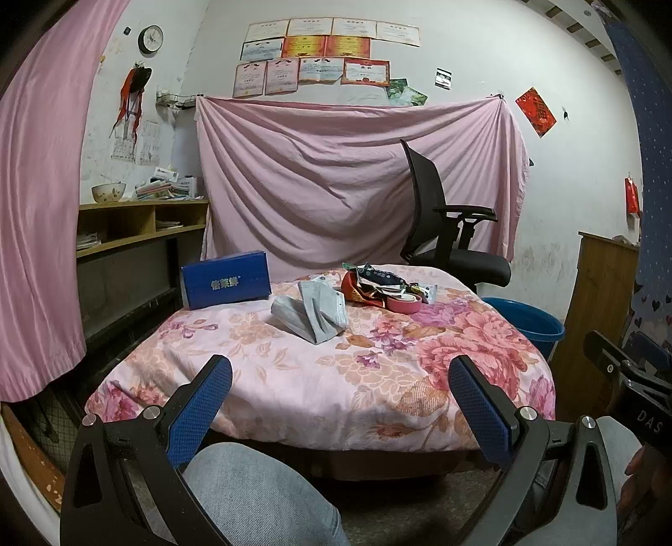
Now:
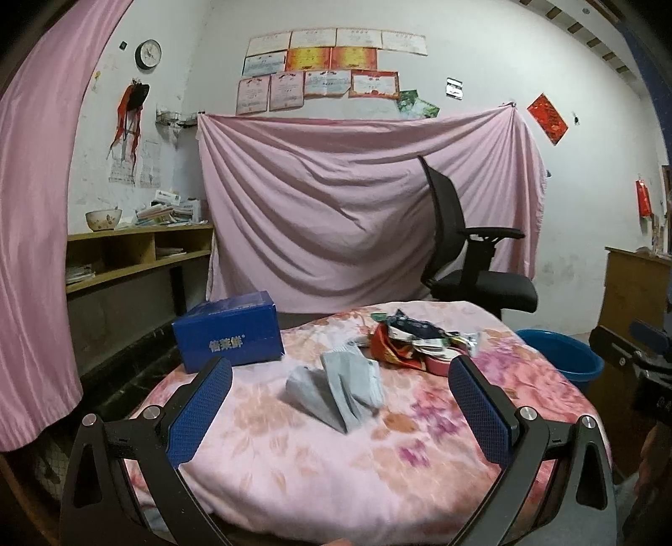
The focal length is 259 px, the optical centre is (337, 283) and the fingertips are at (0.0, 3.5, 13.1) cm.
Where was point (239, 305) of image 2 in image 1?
[235, 254]
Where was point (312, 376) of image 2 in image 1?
[292, 301]
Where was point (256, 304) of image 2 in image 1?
[250, 253]
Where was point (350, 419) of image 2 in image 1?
[319, 332]
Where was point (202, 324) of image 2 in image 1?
[205, 268]
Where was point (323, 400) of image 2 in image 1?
[299, 318]
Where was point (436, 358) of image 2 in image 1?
[394, 298]
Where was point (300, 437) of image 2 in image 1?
[280, 344]
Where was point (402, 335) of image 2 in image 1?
[369, 282]
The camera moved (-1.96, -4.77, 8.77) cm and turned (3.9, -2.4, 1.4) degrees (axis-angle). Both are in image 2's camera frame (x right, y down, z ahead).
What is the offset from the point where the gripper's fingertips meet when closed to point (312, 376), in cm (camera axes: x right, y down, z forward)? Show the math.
In image 1: (292, 301)
Lens distortion: too large to triangulate
Depth ≈ 25.6 cm
Right of the camera ≈ -2.6 cm
Down from the camera ≈ 9.6 cm
From the fingertips = (right, down, depth) - fingertips = (-2.6, 9.6, 25.6) - (0.0, 3.5, 13.1) = (-2.6, 6.1, 12.5) cm
Is that point where the fingertips would close? no
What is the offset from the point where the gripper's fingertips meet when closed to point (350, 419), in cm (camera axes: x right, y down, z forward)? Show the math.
In image 1: (319, 332)
Lens distortion: too large to triangulate
Depth ≈ 22.3 cm
Right of the camera ≈ 1.2 cm
Down from the camera ≈ 13.0 cm
From the fingertips = (right, down, depth) - fingertips = (1.2, 13.0, 22.3) - (0.0, 3.5, 13.1) = (1.2, 9.5, 9.2) cm
Is that point where the fingertips would close? no
